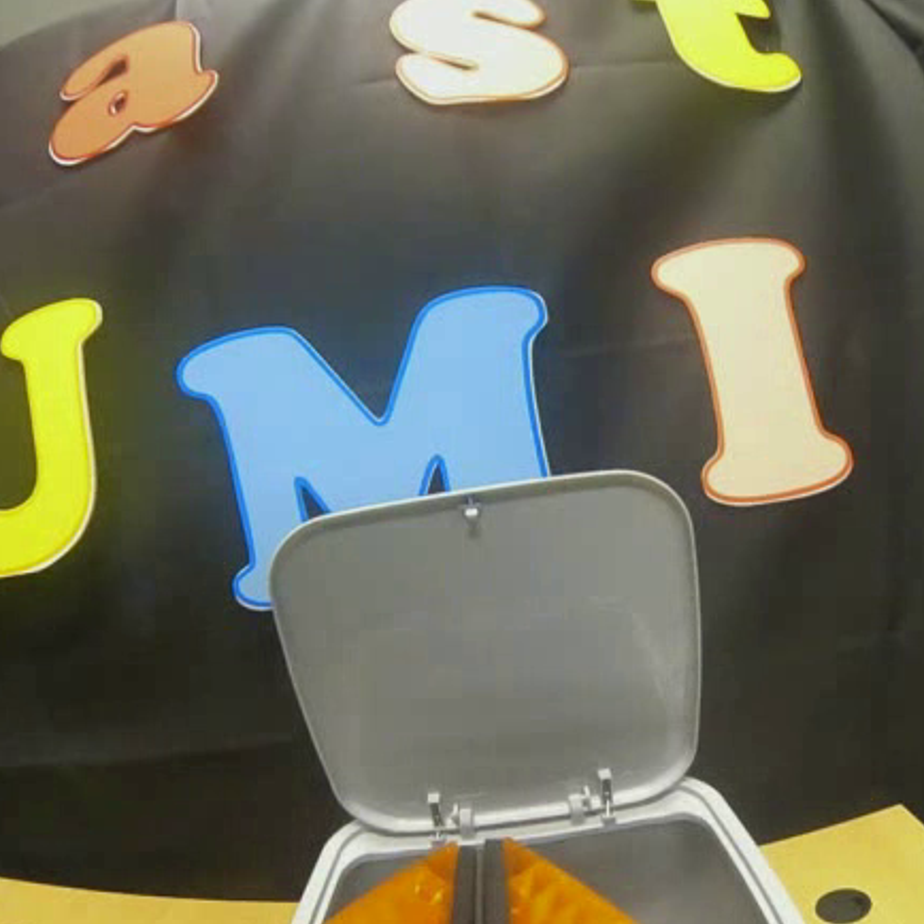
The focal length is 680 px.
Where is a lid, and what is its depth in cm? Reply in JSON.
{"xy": [490, 622], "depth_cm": 30.2}
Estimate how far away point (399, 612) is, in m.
0.298
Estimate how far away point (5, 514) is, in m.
0.550
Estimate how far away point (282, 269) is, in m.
0.545
